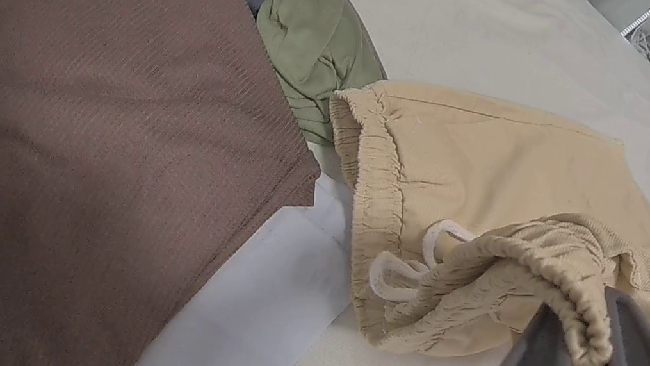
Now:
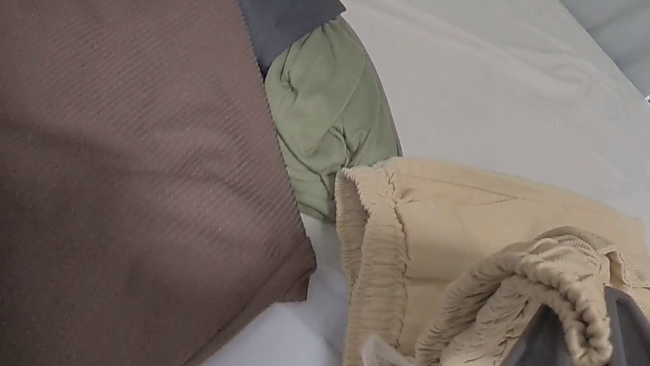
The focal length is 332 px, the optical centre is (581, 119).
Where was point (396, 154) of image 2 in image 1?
[382, 78]
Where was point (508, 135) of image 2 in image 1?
[485, 64]
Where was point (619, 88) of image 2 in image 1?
[593, 24]
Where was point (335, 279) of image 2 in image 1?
[338, 188]
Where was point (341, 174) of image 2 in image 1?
[333, 96]
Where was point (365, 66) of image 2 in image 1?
[345, 3]
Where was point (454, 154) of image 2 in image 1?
[435, 81]
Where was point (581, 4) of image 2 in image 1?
out of view
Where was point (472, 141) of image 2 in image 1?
[451, 69]
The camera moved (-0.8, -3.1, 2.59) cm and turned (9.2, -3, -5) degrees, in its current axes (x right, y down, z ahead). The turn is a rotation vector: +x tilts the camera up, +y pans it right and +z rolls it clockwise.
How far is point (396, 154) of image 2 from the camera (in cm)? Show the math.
In image 1: (382, 78)
Lens distortion: too large to triangulate
Depth ≈ 21.3 cm
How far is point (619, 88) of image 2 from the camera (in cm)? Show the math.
In image 1: (593, 24)
Lens distortion: small
Without the rotation = (593, 24) rotated by (-9.2, 3, 5) degrees = (616, 81)
Disparity in y = 81 − 88 = -7 px, too small to triangulate
Depth ≈ 107.8 cm
